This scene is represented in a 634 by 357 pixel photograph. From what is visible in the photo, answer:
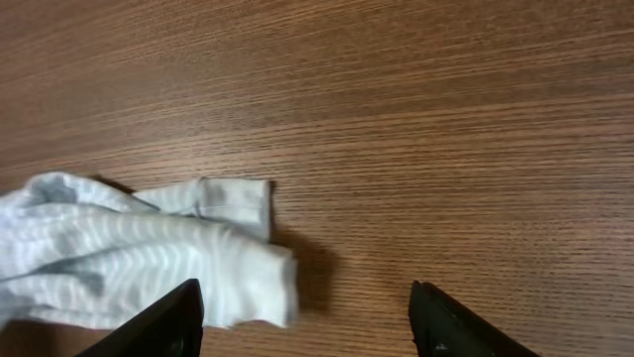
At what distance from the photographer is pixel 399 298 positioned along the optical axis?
14.7 cm

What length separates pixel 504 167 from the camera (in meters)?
0.137

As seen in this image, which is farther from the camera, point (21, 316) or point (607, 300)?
point (21, 316)

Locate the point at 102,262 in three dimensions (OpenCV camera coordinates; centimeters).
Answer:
(-13.2, 5.3, 19.8)

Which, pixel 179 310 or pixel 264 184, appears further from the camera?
pixel 264 184

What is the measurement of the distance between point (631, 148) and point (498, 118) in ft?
0.156

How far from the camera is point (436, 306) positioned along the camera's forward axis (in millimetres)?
77

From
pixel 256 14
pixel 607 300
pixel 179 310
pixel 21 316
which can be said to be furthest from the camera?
pixel 21 316

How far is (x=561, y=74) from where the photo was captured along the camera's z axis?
132 millimetres

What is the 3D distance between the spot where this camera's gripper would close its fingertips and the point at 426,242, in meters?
0.072

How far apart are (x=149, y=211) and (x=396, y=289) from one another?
14.6 cm

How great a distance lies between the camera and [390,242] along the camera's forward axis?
150 millimetres

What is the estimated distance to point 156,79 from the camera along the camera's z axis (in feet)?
0.652

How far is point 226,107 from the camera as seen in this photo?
0.181m

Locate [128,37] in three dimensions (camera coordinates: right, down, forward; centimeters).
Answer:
(-12.1, -9.1, 20.8)

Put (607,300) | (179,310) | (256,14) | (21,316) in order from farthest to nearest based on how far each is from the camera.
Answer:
(21,316) → (256,14) → (607,300) → (179,310)

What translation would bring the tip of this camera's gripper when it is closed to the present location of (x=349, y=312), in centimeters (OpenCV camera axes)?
(1.7, 3.0, 5.9)

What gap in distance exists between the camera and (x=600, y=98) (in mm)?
128

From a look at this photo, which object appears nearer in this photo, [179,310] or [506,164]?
[179,310]

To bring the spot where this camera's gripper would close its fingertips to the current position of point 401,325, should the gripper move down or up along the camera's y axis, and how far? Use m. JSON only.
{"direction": "down", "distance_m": 0.033}

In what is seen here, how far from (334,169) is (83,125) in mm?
178

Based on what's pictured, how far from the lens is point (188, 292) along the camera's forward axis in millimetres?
83

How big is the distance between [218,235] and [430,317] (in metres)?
0.120

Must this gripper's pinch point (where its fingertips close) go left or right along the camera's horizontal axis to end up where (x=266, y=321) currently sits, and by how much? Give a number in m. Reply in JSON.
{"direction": "left", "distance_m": 0.024}

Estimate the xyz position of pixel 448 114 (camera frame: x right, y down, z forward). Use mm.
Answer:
(61, -28, 145)

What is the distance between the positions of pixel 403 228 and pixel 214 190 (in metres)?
0.104
